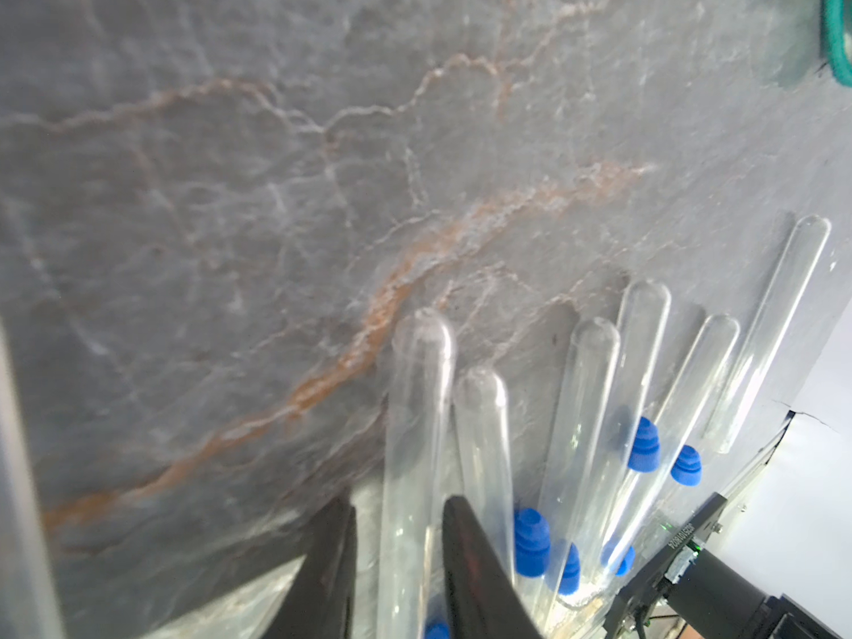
Q: I want to touch the slanted tube located at [422, 372]. How should I move, in my own frame (m)? Answer in JSON. Positive means right and up and forward.
A: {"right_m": 0.007, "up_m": 0.035, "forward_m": 0.010}
Q: I want to touch the blue stopper located at [532, 528]. How should I move, in my own frame (m)? Answer in JSON. Count right and up and forward as positive.
A: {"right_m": 0.050, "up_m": -0.039, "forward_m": 0.025}
